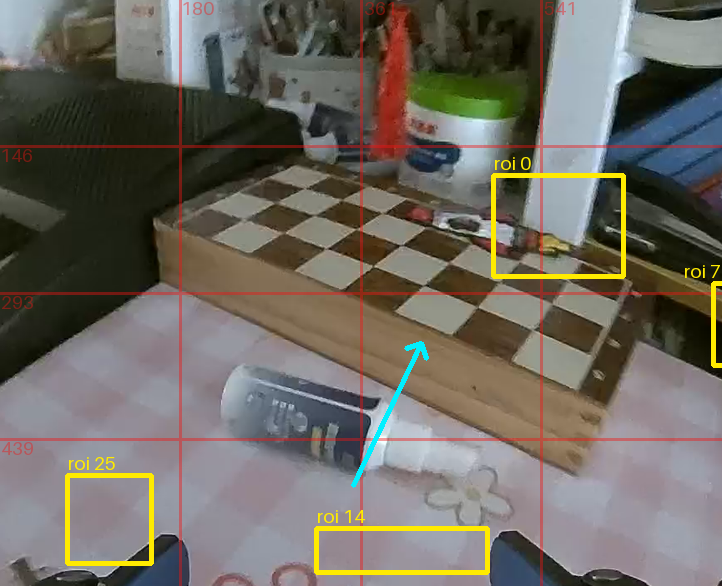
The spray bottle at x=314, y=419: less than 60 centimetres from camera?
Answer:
yes
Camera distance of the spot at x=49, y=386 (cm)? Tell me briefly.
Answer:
30.9 centimetres, roughly.
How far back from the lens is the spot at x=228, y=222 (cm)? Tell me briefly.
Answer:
It's about 37.6 centimetres away.
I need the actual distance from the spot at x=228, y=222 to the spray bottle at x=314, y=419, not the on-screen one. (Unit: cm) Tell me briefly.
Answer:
The distance is about 16.0 centimetres.
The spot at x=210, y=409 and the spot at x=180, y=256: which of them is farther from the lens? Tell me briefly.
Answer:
The spot at x=180, y=256, it's more distant.
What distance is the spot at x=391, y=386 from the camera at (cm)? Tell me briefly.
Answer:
31.8 centimetres.
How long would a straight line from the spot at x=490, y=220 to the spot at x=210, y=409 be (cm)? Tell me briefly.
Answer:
Looks like 21.2 centimetres.
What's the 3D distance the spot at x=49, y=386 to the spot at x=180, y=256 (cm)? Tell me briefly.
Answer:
Around 11.5 centimetres, point to point.
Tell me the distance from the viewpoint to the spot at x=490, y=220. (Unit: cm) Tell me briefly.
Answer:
About 39.6 centimetres from the camera.
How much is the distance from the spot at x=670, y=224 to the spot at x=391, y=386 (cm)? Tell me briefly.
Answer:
Straight line: 23.2 centimetres.
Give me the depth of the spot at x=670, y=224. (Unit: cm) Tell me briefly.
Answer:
Maybe 39.0 centimetres.
